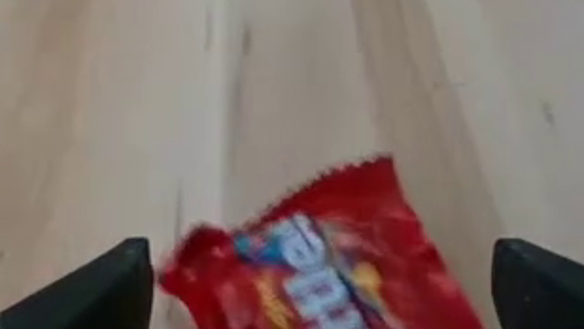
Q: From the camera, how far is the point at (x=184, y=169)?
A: Around 0.16 m.
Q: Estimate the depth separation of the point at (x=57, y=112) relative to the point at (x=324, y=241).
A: Around 0.04 m.
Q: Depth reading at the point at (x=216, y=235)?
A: Around 0.13 m.
